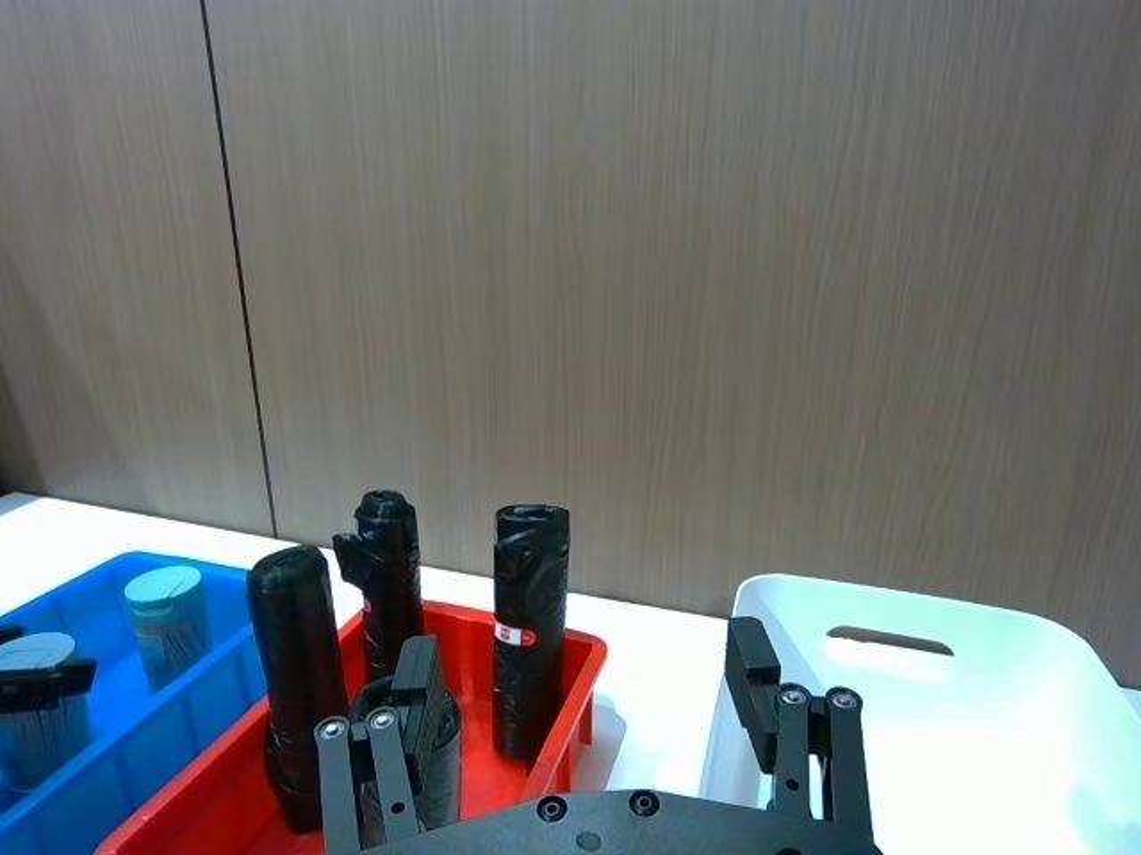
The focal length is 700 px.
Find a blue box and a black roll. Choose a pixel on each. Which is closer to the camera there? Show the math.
Blue box: pixel (148, 731), depth: about 39.3 cm
Black roll: pixel (287, 586), depth: about 35.7 cm
Comparison: 35.7 < 39.3
Answer: black roll
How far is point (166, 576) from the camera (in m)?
0.50
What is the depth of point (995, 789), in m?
0.43
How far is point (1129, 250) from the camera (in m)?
0.45
